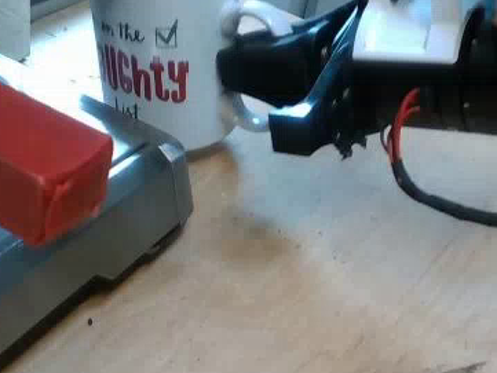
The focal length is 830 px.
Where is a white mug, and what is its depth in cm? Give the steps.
Pixel: (170, 7)
Opposite edges: (99, 56), (289, 28)
Apparent size = √((289 - 99)² + (56 - 28)²) = 192 px
True size ≈ 10.5 cm
Depth = focal length × true size / apparent size = 830 × 10.5 / 192 = 45.4 cm
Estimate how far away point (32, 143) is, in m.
0.15
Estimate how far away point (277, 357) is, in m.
0.39
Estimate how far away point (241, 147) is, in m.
0.52
